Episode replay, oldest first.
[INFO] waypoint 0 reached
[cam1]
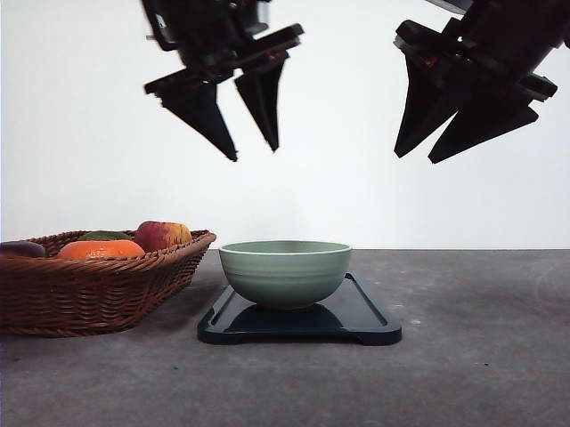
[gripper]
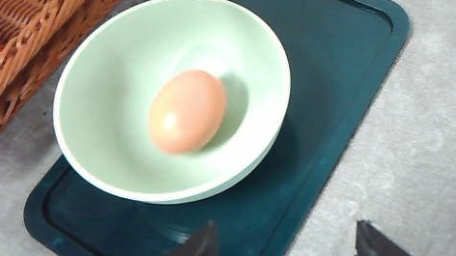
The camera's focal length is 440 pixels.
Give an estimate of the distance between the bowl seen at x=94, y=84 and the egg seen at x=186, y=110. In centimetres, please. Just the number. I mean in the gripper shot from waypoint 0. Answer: 6.1
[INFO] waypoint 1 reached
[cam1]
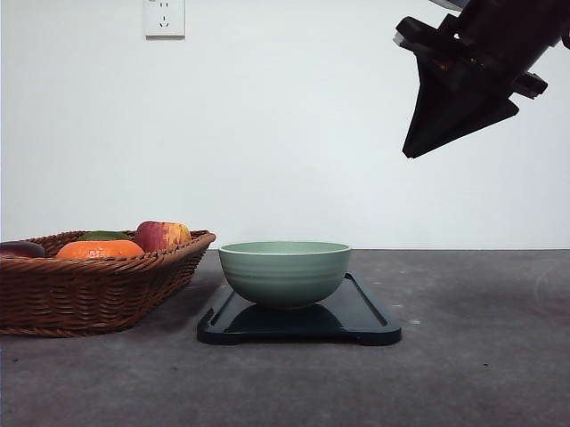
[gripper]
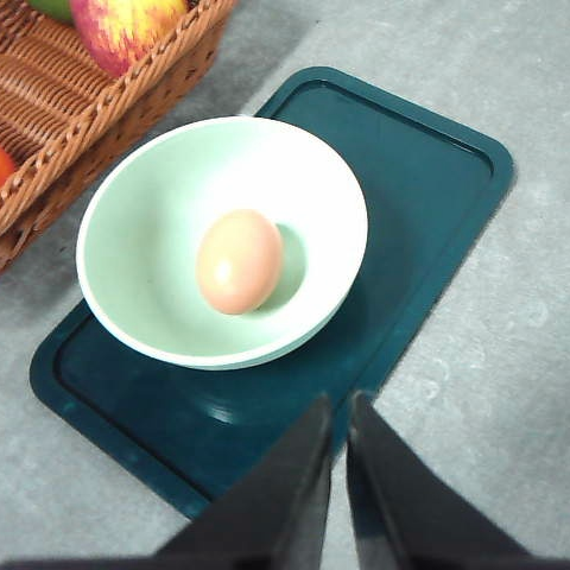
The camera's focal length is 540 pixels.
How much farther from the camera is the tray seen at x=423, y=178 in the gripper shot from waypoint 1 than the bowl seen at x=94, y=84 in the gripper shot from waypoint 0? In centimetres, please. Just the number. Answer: 5.7
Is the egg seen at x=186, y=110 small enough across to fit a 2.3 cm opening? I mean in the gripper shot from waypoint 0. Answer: No
